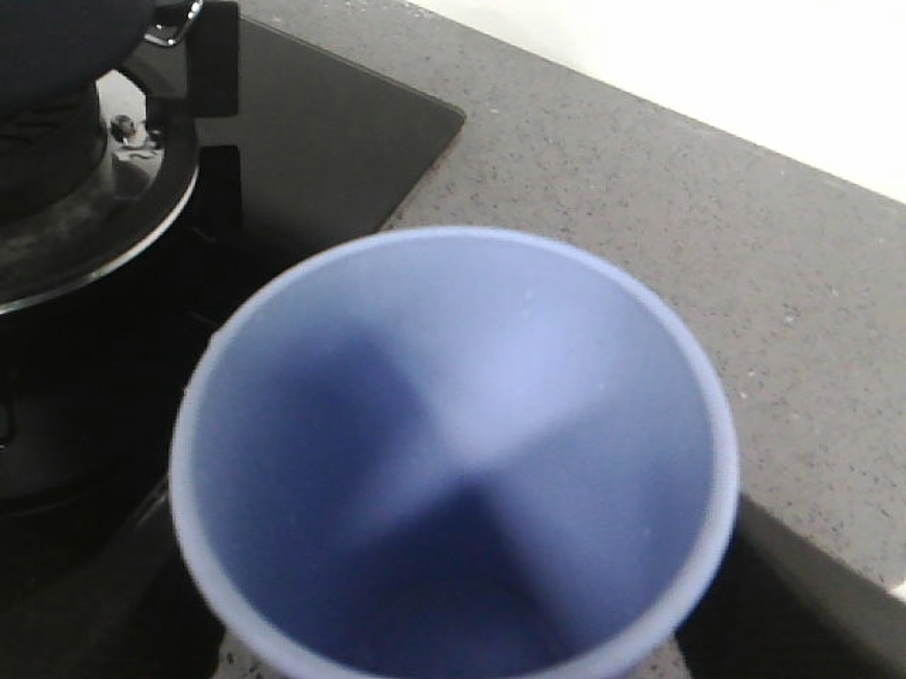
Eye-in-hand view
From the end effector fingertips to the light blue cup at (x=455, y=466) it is 3.1 centimeters.
